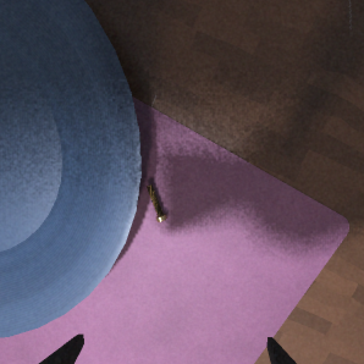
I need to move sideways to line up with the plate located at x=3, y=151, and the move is 4.0 in left.
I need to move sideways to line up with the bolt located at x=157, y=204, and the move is 0.7 in left.
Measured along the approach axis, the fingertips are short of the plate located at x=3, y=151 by 2.8 in.
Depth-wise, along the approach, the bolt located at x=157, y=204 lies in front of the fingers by 2.7 in.
